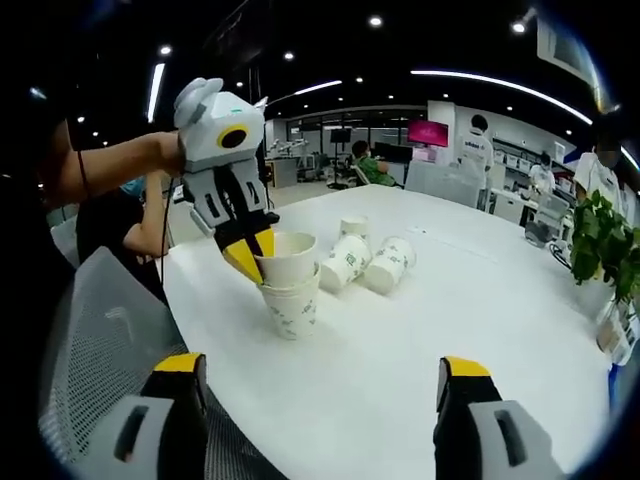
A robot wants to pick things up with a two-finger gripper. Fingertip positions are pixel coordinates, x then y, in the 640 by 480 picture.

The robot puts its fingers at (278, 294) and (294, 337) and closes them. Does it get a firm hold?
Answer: No

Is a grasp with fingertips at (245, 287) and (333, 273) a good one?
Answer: Yes

